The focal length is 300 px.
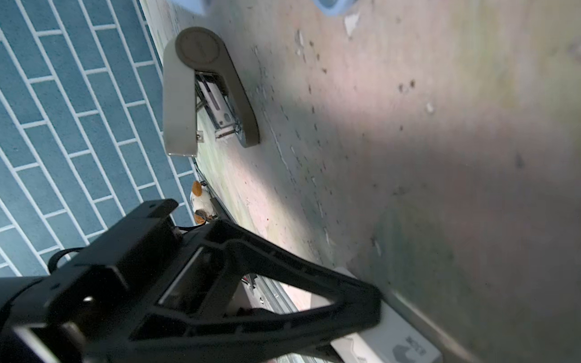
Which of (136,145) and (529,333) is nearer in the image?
(529,333)

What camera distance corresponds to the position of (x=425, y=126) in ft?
0.214

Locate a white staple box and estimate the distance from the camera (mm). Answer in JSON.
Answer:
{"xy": [399, 354], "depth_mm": 84}

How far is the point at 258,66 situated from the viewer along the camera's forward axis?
15.4 centimetres

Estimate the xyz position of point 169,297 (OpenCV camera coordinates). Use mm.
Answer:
(-37, 35, 100)

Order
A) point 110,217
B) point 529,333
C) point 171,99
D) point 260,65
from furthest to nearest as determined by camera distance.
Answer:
point 110,217, point 171,99, point 260,65, point 529,333

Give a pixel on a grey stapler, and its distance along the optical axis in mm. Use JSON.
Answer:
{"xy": [201, 92], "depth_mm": 194}

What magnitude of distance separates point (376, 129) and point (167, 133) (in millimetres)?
132

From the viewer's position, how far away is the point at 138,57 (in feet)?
2.220

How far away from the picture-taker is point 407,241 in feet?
0.270

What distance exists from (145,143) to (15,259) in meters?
0.322

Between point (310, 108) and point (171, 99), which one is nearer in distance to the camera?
point (310, 108)

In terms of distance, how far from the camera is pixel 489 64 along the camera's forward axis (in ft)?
0.159

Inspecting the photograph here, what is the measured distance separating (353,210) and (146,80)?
2.251ft

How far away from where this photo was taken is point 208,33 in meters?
0.193

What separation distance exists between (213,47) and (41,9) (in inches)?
23.22

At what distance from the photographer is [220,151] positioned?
0.344 m

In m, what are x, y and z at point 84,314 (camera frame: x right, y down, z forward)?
(-0.060, 0.037, 0.097)

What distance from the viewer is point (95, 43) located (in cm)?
64.8
